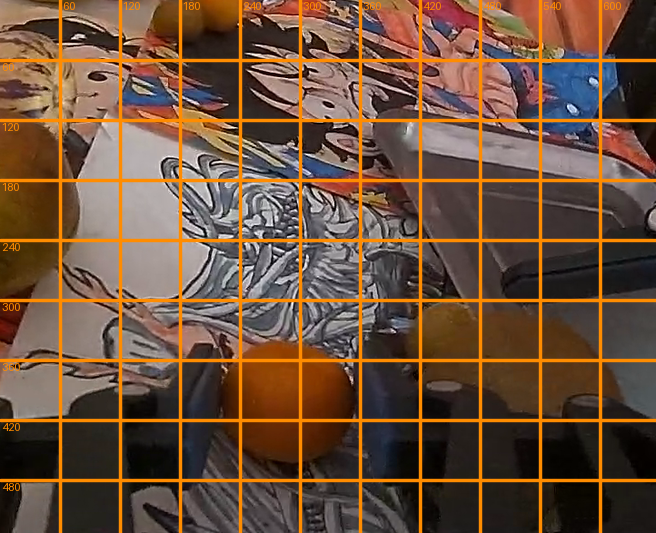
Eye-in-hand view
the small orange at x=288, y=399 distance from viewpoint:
0.146 metres
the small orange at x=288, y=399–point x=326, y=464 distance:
0.028 metres
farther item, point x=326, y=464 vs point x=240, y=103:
point x=240, y=103
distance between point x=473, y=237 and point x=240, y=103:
0.128 metres
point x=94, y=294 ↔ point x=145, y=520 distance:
0.073 metres
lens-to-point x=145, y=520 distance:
0.131 metres
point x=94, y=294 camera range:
0.181 metres
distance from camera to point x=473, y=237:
0.290 metres
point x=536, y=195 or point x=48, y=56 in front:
point x=48, y=56
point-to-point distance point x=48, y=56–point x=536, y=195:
0.252 metres
